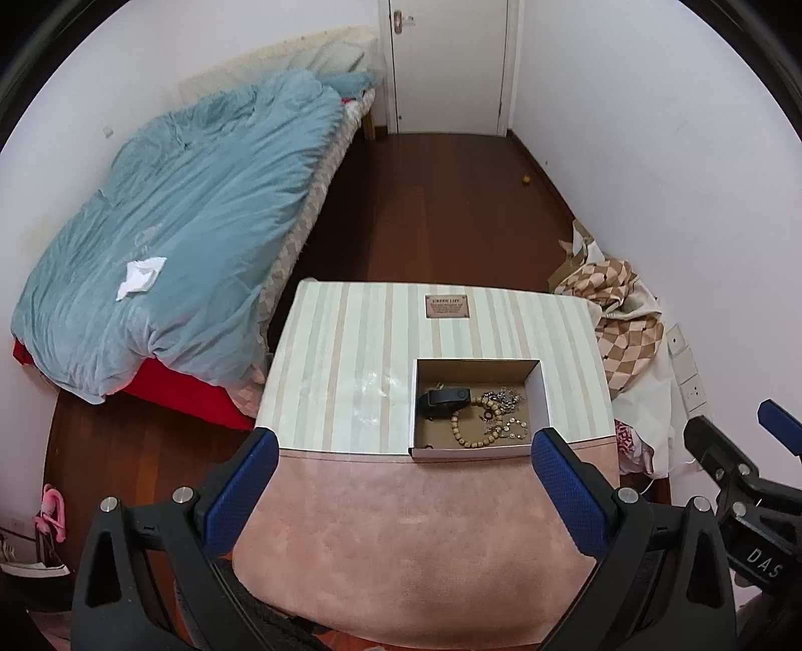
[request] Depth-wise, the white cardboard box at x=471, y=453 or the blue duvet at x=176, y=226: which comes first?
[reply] the white cardboard box
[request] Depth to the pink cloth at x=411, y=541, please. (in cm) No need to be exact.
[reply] about 34cm
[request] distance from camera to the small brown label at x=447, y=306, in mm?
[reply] about 535mm
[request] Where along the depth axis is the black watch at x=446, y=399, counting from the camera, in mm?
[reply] about 392mm
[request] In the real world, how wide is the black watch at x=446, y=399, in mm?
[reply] about 73mm
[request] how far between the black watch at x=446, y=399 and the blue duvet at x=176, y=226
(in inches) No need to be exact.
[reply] about 27in
